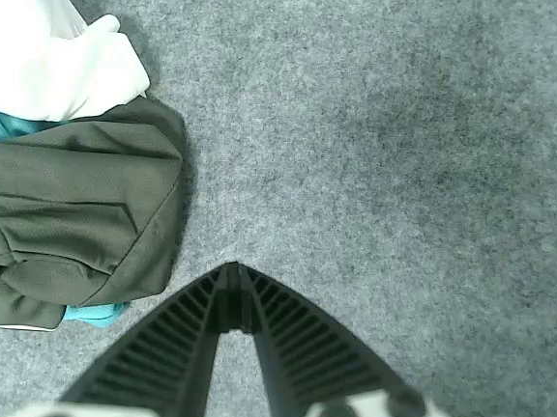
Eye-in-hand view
Depth-wise, which is further back, pixel 387,153 or pixel 54,251?
Answer: pixel 387,153
Need the farther of pixel 243,294 and the white shirt at 36,45 from the camera.
Answer: the white shirt at 36,45
Give me the depth of pixel 499,182. [cm] No need to be exact.
Answer: 23 cm
Which lies at a shorter distance from the camera: pixel 260,157 or the dark shirt at 65,209?
Answer: the dark shirt at 65,209
How far apart are pixel 387,153 and pixel 243,294 in real space, point to point, in cm? No need to be exact.
Answer: 14 cm
How far from pixel 499,182 is the white shirt at 36,45, in cm? No need to be exact.
Answer: 24 cm
